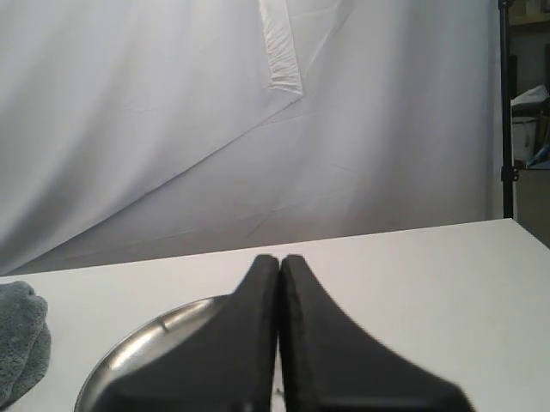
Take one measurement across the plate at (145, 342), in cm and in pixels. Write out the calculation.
Real span ≈ 18.3 cm
Opposite edges: (78, 395), (212, 297)
Apparent span = √((212 - 78)² + (395 - 297)²) = 166 px
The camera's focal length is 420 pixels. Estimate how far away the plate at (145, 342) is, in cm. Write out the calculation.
Depth = focal length × real span / apparent span = 420 × 18.3 / 166 = 46.3 cm
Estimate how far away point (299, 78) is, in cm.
108.8
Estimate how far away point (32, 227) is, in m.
1.22
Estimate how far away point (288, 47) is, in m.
1.06
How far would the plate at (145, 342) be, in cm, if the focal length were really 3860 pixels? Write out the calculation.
Depth = focal length × real span / apparent span = 3860 × 18.3 / 166 = 425.5 cm
